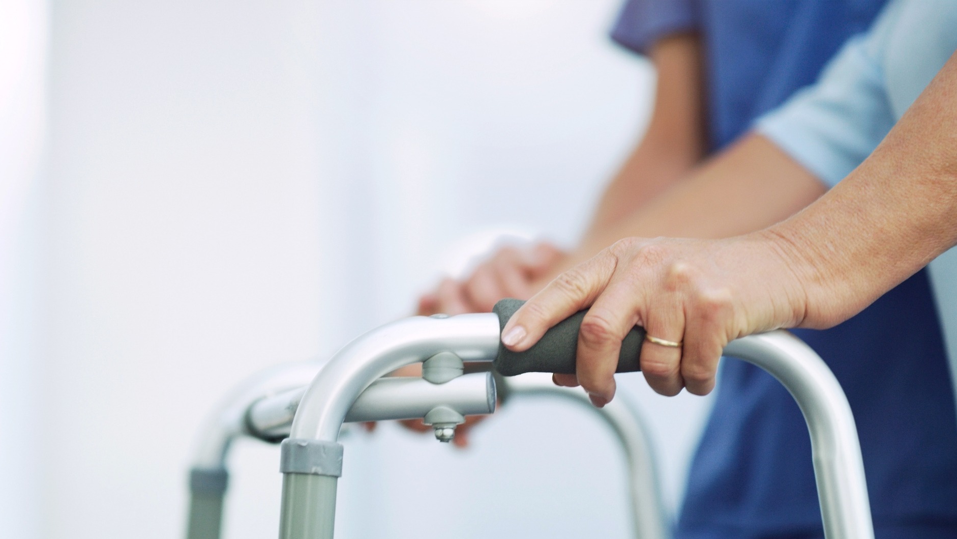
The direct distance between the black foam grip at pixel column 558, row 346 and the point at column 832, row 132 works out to 0.353 meters.
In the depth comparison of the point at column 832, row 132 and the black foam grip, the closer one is the black foam grip.
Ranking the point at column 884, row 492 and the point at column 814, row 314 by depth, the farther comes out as the point at column 884, row 492.
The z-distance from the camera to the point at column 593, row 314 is 0.480 meters.
